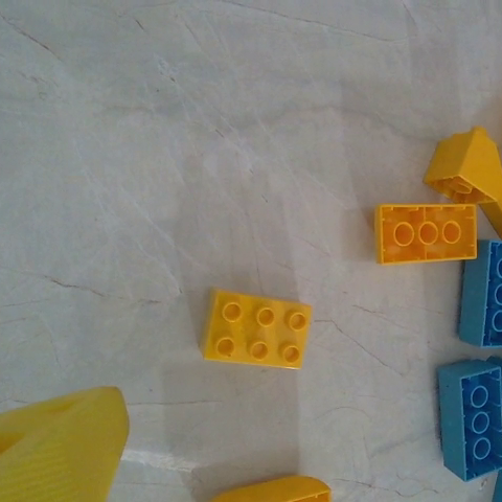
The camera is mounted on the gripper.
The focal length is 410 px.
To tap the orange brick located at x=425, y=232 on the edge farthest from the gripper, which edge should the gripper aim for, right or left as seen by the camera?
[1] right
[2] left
1
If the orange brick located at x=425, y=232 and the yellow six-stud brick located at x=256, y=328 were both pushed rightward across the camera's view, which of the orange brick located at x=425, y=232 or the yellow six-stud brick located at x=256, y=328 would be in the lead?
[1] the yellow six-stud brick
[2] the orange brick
2
